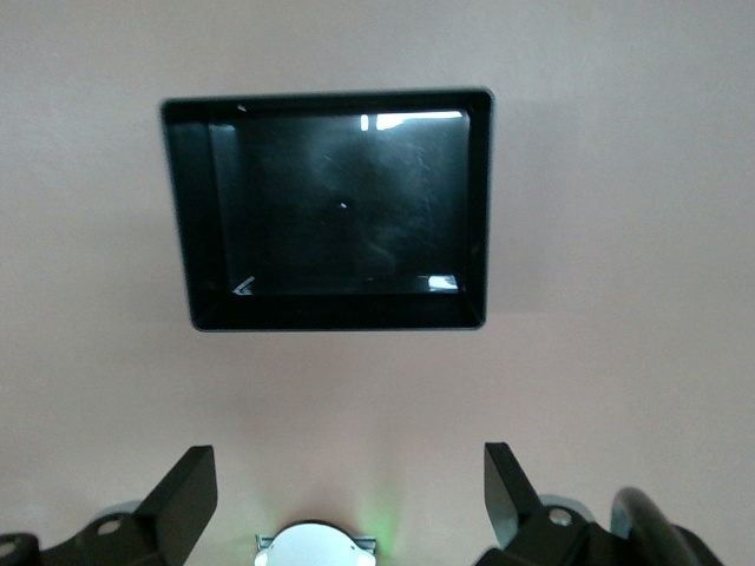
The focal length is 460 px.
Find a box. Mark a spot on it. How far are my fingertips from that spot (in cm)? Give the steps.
Where the fingertips would meet: pixel (350, 450), depth ≈ 16.4 cm
Box: pixel (325, 316), depth ≈ 54.0 cm
Forward = object depth - fingertip depth = 54.0 - 16.4 = 37.6 cm
Right of the fingertips ≈ -5.5 cm
Down from the fingertips ≈ -2.2 cm
Straight-line distance = √(forward² + right² + down²) = √(37.6² + (-5.5)² + (-2.2)²) = 38.1 cm
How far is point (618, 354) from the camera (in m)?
0.589
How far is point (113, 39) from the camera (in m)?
0.510
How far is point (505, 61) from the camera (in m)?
0.494
